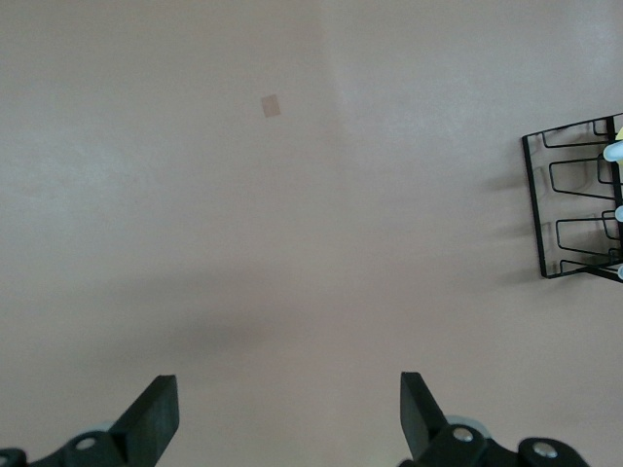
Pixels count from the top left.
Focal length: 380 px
Question: Need depth of point (189, 94) from the camera.
Answer: About 55.4 cm from the camera.

Question: From the camera, how far is point (106, 239)?
Answer: Depth: 58.3 cm.

Question: From the camera, how far is point (601, 395)?
Answer: 61.3 cm.

Question: How far into the scene is point (336, 390), counting from the camera?
Answer: 61.4 cm from the camera.

Question: Camera distance of point (26, 210)?
Answer: 57.7 cm, roughly.

Question: Quick one: depth of point (575, 149)?
Answer: About 56.1 cm from the camera.

Question: i need the depth for point (426, 245)
Answer: 58.2 cm.

